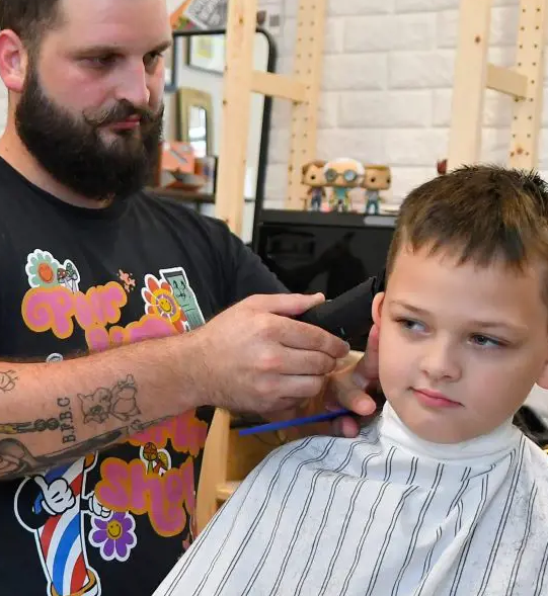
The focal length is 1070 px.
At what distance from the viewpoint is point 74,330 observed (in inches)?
54.0

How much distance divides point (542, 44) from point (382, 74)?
1.47ft

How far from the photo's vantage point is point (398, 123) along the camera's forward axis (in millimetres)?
2899

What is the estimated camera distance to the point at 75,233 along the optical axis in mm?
1440

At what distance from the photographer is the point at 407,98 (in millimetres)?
2888

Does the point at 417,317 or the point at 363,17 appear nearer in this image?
the point at 417,317

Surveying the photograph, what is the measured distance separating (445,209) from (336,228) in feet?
4.06

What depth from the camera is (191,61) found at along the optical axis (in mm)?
3175

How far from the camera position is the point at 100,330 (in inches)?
55.1

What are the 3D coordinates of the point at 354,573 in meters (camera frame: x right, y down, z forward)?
(0.10, 0.33, 1.28)

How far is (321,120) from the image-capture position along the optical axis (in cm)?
302

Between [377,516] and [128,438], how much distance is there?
32 centimetres

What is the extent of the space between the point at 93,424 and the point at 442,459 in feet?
1.43

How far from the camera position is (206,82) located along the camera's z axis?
3177mm

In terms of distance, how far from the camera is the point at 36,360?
1.31 metres

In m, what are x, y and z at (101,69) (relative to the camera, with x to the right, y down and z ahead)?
(-0.24, -0.31, 1.46)

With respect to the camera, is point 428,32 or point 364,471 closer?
point 364,471

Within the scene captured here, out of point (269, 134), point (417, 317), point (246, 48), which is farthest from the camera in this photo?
point (269, 134)

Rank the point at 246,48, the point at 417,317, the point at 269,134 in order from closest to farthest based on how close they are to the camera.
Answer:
the point at 417,317
the point at 246,48
the point at 269,134

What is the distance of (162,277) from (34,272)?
0.75 ft

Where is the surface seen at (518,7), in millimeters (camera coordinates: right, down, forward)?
(615, -733, 2749)

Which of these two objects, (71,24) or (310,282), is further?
(310,282)

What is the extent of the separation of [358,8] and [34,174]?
5.69 ft
